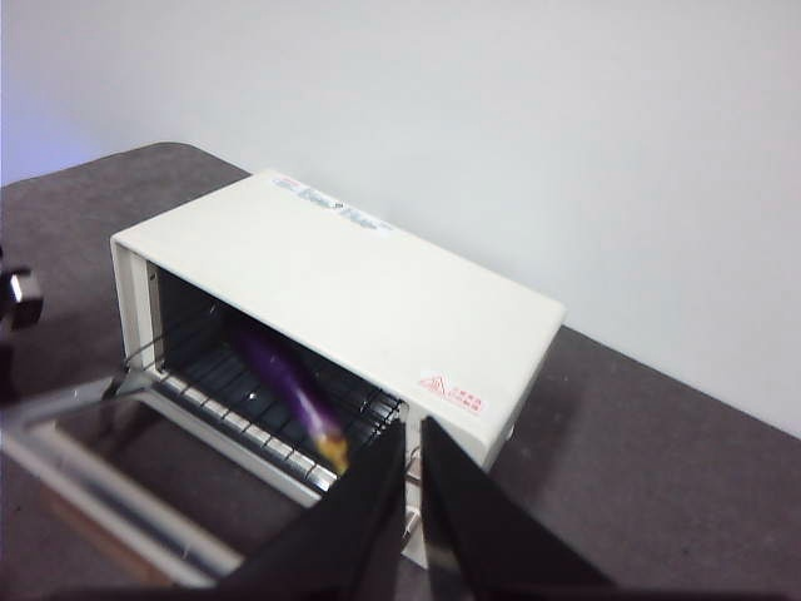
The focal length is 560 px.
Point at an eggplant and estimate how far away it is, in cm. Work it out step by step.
Position in the image: (263, 349)
Endpoints: (278, 398), (308, 372)
Apparent size = sqrt((308 - 278)^2 + (398 - 372)^2) = 40 px
Actual size ≈ 3.7 cm
Depth = focal length * actual size / apparent size = 560 * 3.7 / 40 = 51.8 cm
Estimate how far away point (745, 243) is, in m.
0.700
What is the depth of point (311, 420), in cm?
51.5
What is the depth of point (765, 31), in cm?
59.7
